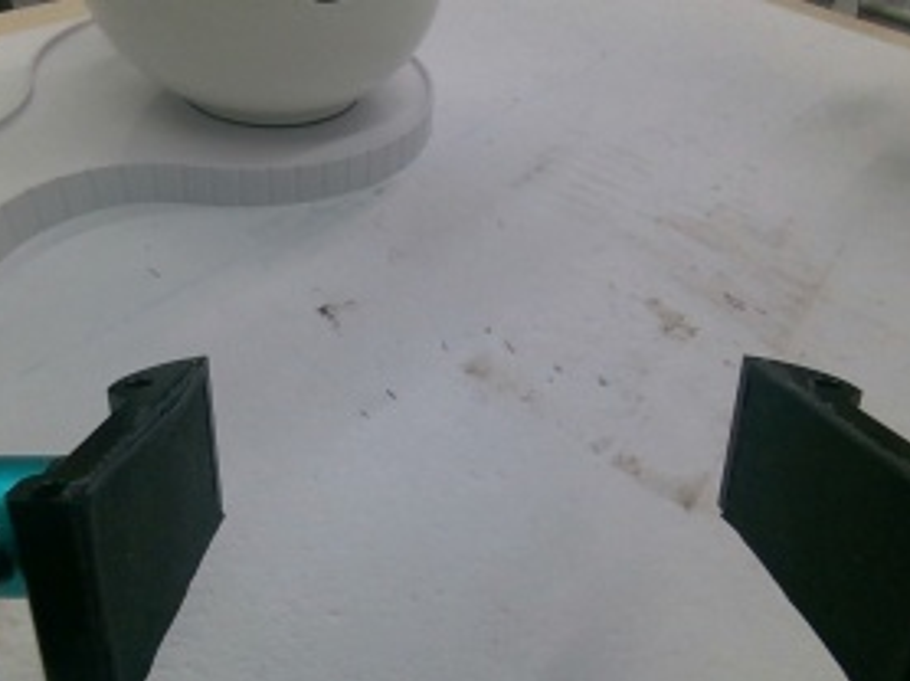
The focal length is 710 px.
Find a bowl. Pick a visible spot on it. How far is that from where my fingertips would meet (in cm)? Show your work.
Where the fingertips would meet: pixel (470, 440), depth ≈ 11.4 cm
Bowl: pixel (263, 50), depth ≈ 23.4 cm
Ahead = object depth − fingertip depth = 23.4 − 11.4 = 12.0 cm
Right of the fingertips ≈ -5.8 cm
Down from the fingertips ≈ -12.1 cm
Straight-line distance = √(ahead² + right² + down²) = √(12.0² + (-5.8)² + (-12.1)²) = 18.0 cm
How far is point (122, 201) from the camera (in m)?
0.255
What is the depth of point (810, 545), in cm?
8.8
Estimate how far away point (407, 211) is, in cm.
27.7
